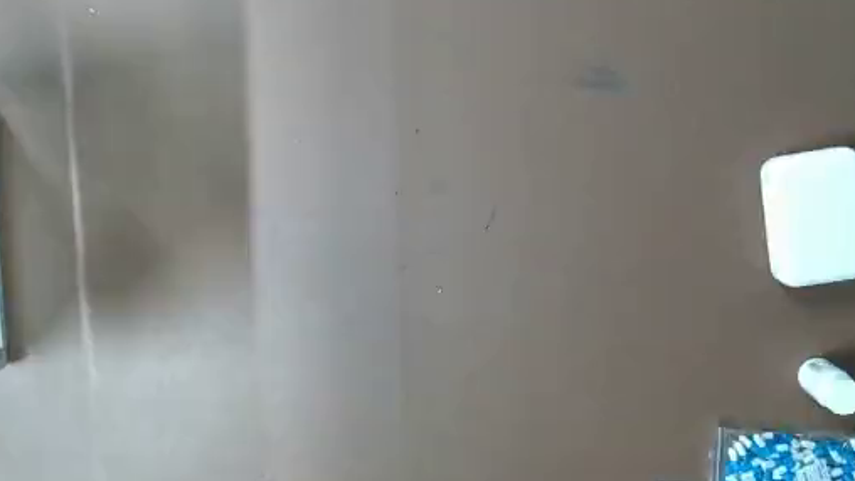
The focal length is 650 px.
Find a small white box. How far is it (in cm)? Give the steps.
Position in the image: (812, 190)
Opposite edges: (807, 152), (825, 282)
Size in the image = sqrt((825 - 807)^2 + (282 - 152)^2) = 131 px
True size: about 10.6 cm
Distance = focal length * true size / size in the image = 650 * 10.6 / 131 = 52.6 cm
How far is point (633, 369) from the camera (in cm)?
57.9
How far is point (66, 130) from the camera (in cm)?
57.3
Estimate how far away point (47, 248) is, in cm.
58.9
